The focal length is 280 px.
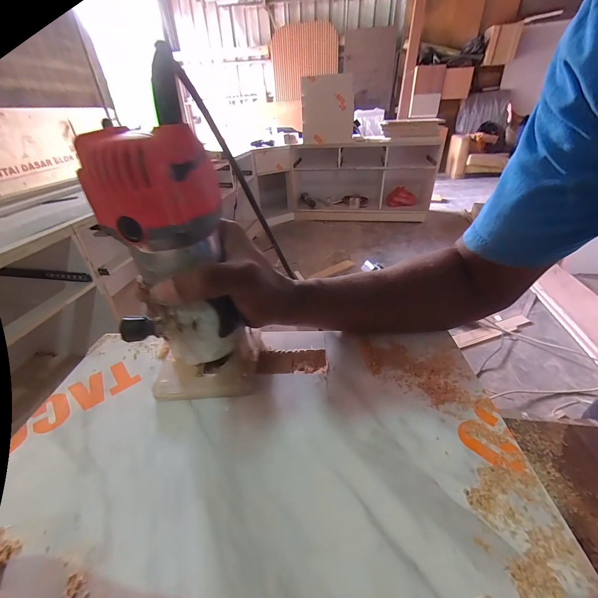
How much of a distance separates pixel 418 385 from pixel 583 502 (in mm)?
124

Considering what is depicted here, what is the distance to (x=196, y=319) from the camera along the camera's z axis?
215 millimetres

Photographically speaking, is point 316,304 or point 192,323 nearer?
point 192,323

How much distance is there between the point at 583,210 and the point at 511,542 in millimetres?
235

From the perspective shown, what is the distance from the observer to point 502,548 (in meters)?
0.16

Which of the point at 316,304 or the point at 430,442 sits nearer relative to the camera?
the point at 430,442

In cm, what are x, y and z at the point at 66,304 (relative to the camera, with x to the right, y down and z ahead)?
(-83.8, 1.9, 102.3)

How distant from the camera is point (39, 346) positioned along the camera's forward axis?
138.9 cm

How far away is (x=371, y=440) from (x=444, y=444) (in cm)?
5.3

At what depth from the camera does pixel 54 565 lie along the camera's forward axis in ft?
0.54

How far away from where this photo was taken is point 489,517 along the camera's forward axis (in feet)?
0.56

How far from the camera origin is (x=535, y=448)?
227 millimetres

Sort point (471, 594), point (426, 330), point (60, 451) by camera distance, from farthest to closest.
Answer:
point (426, 330) > point (60, 451) > point (471, 594)

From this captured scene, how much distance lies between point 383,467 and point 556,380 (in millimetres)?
1637

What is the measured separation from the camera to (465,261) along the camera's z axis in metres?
0.29

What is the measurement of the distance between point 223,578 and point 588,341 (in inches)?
77.78

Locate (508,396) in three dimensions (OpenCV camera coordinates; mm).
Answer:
(903, 421, 1218)

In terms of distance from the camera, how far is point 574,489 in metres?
0.20

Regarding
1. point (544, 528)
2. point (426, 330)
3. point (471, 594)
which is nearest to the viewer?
point (471, 594)

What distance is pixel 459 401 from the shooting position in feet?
0.78

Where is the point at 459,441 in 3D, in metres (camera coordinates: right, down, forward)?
(0.119, 0.105, 0.209)

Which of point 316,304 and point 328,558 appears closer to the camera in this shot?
point 328,558

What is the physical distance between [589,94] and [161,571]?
0.39 meters
